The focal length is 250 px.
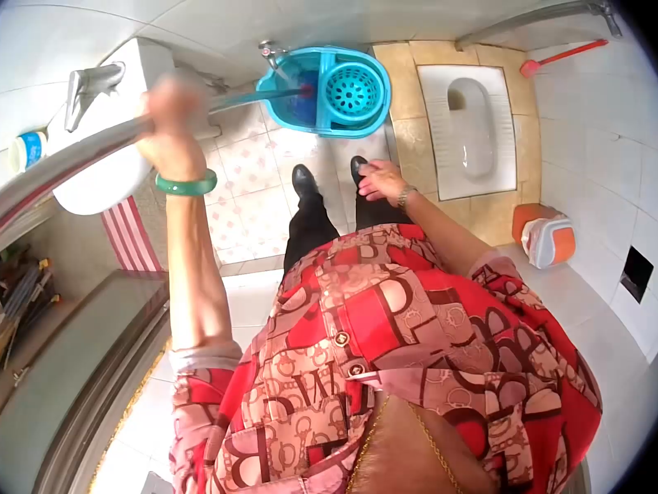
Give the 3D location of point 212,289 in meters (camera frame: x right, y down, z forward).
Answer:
(-0.128, 0.047, 0.256)

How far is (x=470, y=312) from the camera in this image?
168 mm

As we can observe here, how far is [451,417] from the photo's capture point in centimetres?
10.3

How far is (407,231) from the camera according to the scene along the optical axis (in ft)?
1.316

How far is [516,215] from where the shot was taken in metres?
0.937

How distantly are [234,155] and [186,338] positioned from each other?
1010 millimetres

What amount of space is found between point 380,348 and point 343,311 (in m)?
0.046

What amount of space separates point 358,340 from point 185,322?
181 millimetres

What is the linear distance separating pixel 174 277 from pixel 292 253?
1.268ft

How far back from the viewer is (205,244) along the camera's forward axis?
0.818 feet

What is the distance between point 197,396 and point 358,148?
104.6 centimetres

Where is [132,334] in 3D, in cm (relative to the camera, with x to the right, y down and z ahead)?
(-73.1, 33.6, 70.1)

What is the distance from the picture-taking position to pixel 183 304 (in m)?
0.232

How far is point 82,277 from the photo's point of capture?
3.690 ft

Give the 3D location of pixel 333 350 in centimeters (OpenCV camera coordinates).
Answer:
(0.5, 8.0, 18.5)

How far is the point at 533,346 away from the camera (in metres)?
0.129

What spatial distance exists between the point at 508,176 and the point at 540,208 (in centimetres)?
30.6

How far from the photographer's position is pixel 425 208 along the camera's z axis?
0.377 meters
